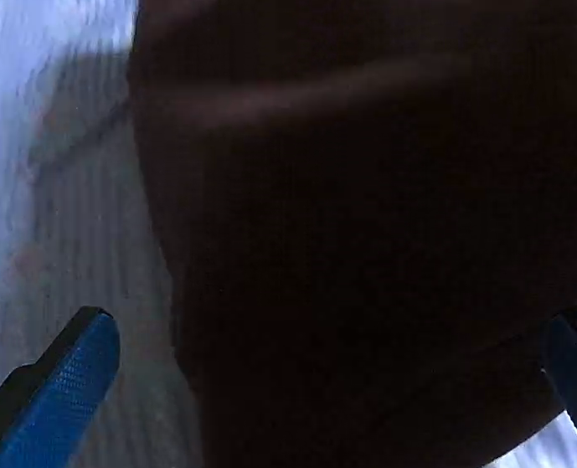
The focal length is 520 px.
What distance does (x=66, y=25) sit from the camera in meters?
0.277

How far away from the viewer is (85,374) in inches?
3.83

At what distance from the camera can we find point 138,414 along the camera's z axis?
17.0 centimetres

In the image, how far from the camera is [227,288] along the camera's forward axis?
0.130 meters

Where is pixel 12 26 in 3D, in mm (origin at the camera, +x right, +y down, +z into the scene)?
(-180, -125, 276)

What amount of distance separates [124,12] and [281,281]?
0.236m

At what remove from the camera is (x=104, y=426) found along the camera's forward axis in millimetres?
166

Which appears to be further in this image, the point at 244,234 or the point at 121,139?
the point at 121,139

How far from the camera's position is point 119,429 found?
0.166 meters

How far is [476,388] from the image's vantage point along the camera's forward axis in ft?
0.384

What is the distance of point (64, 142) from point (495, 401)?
0.214 metres

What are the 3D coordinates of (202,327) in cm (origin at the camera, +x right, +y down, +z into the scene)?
(-2.3, 2.5, 13.2)

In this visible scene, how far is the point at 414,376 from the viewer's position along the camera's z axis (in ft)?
0.380

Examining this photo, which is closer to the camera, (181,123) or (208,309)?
(208,309)

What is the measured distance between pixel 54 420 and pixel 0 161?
18.4cm

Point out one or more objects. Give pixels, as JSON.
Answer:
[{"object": "dark maroon pants", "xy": [421, 141]}]

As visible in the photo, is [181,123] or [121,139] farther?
[121,139]

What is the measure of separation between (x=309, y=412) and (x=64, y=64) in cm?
23.3
